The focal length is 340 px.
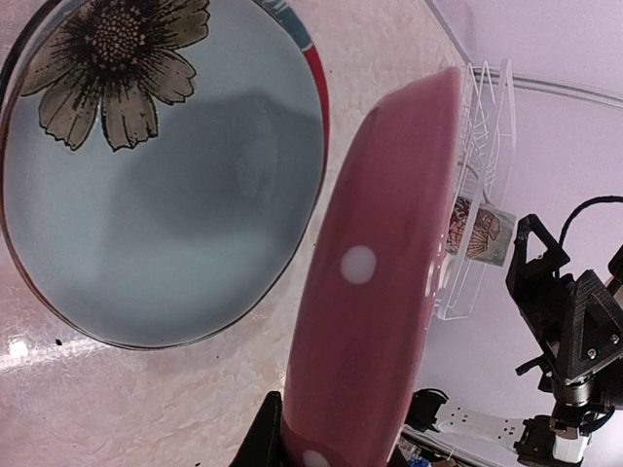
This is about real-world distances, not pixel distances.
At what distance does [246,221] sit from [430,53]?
42.4 cm

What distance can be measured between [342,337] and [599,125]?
2.902 feet

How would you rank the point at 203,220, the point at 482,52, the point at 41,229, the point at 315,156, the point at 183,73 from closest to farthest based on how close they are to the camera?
the point at 41,229, the point at 183,73, the point at 203,220, the point at 315,156, the point at 482,52

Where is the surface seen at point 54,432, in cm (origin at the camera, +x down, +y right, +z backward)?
(13.3, -17.3, -15.7)

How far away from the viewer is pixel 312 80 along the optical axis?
8.30 inches

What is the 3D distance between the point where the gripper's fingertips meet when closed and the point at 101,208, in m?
0.126

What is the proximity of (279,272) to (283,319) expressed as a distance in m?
0.115

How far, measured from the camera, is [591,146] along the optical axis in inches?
23.42

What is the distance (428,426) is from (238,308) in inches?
24.34

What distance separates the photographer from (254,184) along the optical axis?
21.4 centimetres

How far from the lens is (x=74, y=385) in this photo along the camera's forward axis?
0.169m

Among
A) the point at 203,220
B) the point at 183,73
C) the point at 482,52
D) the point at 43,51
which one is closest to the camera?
the point at 43,51

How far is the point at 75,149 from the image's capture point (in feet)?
0.391

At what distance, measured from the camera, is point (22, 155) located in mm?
96

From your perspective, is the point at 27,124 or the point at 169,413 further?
the point at 169,413

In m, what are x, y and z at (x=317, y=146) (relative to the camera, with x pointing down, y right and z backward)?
(-0.061, 0.004, -0.234)

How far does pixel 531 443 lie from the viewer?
49.3cm

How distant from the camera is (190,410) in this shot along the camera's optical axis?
258mm

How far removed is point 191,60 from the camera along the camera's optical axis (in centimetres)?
15.4

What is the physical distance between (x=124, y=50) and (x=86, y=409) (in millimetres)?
220

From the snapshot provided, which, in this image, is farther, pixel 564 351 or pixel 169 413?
pixel 169 413

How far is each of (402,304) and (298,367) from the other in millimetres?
23

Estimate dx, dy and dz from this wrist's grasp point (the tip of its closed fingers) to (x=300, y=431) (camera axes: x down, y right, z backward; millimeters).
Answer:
(-13, -4, 36)

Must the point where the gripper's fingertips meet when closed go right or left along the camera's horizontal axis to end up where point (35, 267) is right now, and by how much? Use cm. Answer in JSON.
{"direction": "left", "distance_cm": 11.2}

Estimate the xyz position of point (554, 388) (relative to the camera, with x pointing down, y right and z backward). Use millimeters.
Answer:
(153, 239, -257)

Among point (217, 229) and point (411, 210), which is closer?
point (411, 210)

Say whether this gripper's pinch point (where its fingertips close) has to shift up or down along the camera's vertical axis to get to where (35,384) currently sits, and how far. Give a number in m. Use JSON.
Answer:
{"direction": "down", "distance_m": 0.040}
